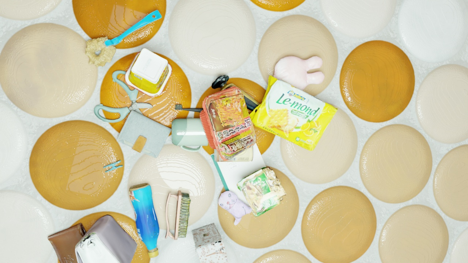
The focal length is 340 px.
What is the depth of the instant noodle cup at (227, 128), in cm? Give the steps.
Endpoints: (211, 95), (233, 161)
True span ≈ 20.0 cm
Span in pixels = √((233 − 211)² + (161 − 95)²) = 70 px
Depth = focal length × true span ÷ span in pixels = 340 × 20.0 ÷ 70 = 97.1 cm
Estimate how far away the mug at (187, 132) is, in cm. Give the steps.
Endpoints: (171, 140), (207, 140)
True span ≈ 10.8 cm
Span in pixels = 207 − 171 = 36 px
Depth = focal length × true span ÷ span in pixels = 340 × 10.8 ÷ 36 = 102.0 cm
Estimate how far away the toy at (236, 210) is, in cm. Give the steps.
Endpoints: (221, 193), (242, 216)
True span ≈ 9.9 cm
Span in pixels = √((242 − 221)² + (216 − 193)²) = 31 px
Depth = focal length × true span ÷ span in pixels = 340 × 9.9 ÷ 31 = 108.6 cm
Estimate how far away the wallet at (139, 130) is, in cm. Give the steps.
Endpoints: (124, 123), (164, 143)
True span ≈ 13.4 cm
Span in pixels = √((164 − 124)² + (143 − 123)²) = 45 px
Depth = focal length × true span ÷ span in pixels = 340 × 13.4 ÷ 45 = 101.2 cm
